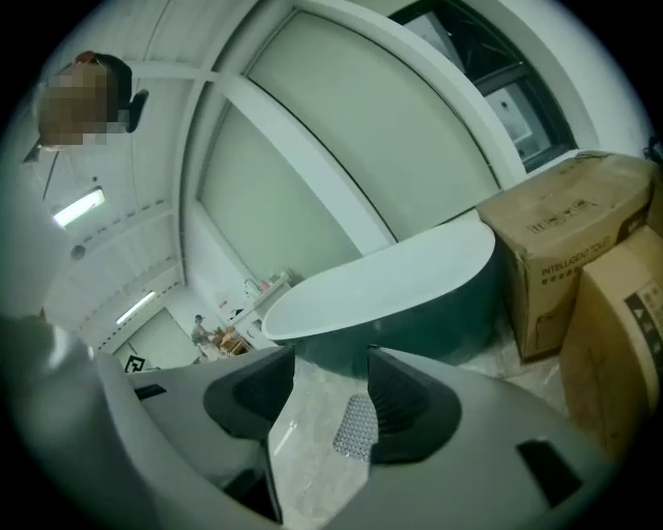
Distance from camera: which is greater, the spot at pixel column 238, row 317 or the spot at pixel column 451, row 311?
The spot at pixel column 238, row 317 lies farther out.
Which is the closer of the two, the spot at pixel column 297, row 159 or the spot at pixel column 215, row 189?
The spot at pixel column 297, row 159, I think.
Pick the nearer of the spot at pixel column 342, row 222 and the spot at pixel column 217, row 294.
The spot at pixel column 342, row 222 sits closer.
